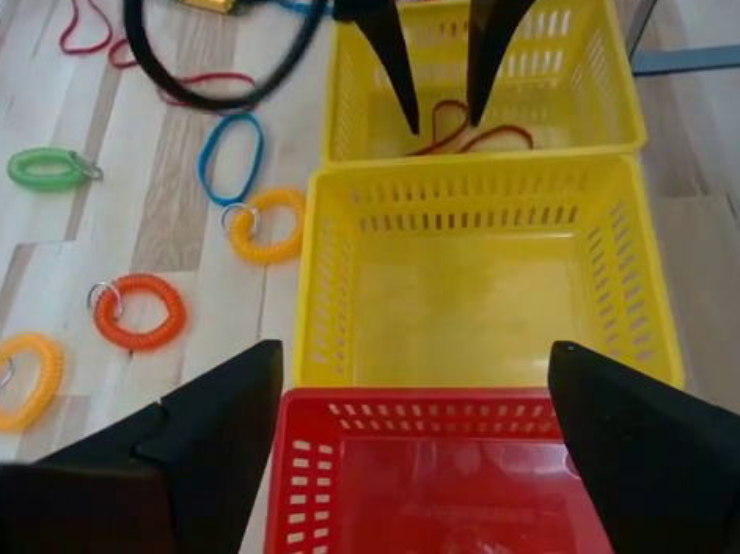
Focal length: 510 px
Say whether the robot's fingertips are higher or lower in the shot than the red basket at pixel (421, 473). higher
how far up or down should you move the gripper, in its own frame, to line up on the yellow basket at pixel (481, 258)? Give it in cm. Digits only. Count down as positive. 3.5
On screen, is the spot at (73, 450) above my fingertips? no
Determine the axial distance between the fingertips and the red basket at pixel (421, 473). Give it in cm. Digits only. 9.6
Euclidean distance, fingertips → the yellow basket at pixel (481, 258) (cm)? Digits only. 18.2
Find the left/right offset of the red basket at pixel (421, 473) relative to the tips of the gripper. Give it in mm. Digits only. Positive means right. 15
